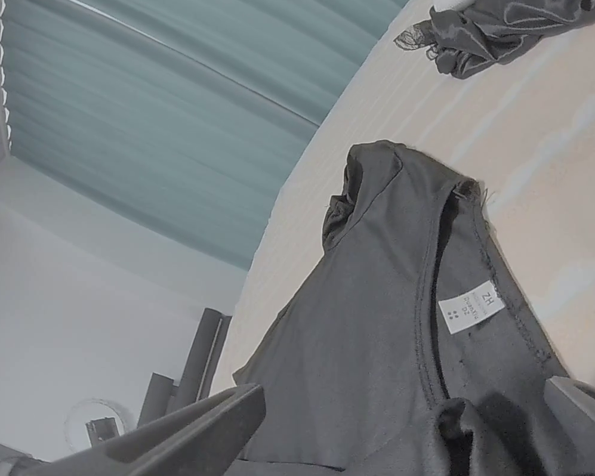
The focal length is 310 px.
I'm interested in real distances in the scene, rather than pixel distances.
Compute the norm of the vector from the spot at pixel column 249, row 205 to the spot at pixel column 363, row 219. It's about 2.07 m.
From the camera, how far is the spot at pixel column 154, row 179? It's roughly 2.27 m from the lens.
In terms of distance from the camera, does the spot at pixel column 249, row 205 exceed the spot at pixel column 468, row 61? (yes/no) Yes
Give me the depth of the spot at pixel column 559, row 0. Roughly 0.13 m from the viewpoint.
